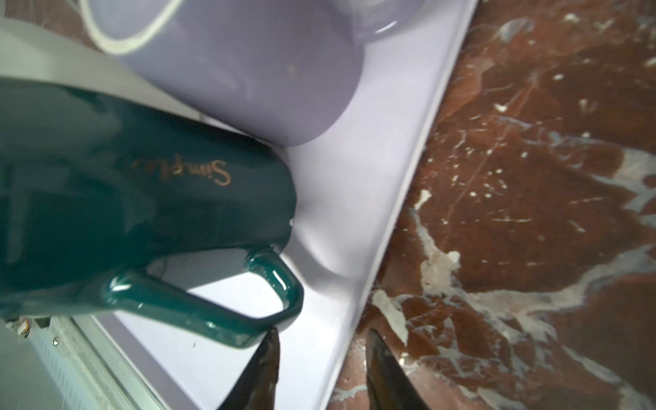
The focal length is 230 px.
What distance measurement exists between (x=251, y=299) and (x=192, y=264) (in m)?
0.073

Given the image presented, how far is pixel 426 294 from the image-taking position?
11.5 centimetres

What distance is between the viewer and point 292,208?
13.8 cm

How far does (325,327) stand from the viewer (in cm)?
13.3

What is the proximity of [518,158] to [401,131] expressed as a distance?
0.166 ft

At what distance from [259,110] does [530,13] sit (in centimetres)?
12.3

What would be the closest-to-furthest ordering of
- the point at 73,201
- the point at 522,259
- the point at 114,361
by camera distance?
the point at 73,201 < the point at 522,259 < the point at 114,361

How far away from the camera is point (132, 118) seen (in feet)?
0.254

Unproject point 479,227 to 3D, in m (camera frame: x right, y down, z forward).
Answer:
(0.073, 0.009, 0.106)

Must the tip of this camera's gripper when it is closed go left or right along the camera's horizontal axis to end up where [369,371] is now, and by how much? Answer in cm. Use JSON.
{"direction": "right", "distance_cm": 1.8}

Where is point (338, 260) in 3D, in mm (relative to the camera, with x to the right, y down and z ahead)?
(10, 29, 130)

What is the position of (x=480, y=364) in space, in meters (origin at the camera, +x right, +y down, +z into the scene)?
(0.074, 0.068, 0.106)

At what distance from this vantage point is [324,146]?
0.135 meters

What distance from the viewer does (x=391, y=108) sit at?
11.9 cm

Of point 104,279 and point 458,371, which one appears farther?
point 458,371

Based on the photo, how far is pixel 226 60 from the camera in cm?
7.2

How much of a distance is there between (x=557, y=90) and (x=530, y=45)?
0.85 inches

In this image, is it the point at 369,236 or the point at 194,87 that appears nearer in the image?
the point at 194,87

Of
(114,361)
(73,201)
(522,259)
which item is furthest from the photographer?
(114,361)

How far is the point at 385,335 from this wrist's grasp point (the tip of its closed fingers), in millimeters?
46

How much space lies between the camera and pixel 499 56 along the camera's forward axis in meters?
0.103

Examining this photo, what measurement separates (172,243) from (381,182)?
9.6 centimetres

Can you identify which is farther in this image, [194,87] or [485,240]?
[485,240]

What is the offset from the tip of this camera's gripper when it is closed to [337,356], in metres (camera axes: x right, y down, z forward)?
(0.009, 0.027, 0.032)

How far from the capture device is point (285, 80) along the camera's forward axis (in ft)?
0.297

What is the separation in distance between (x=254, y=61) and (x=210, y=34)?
0.015 metres

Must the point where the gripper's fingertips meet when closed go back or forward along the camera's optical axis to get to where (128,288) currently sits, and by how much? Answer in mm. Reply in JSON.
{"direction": "back", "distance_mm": 23}
